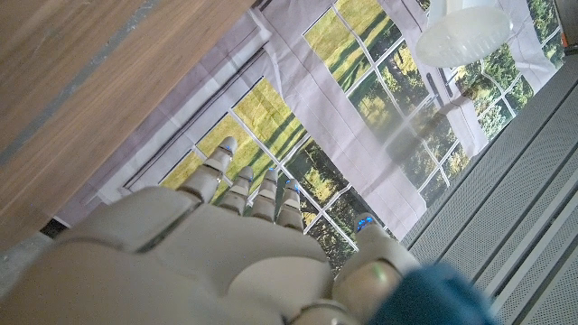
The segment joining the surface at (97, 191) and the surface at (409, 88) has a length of 36 inches.
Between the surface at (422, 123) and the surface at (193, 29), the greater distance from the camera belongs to the surface at (422, 123).
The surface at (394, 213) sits 27 inches from the camera.
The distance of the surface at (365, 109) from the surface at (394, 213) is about 13 inches.
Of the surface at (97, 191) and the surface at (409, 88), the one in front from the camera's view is the surface at (97, 191).
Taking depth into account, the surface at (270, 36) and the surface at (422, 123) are 21 inches apart.
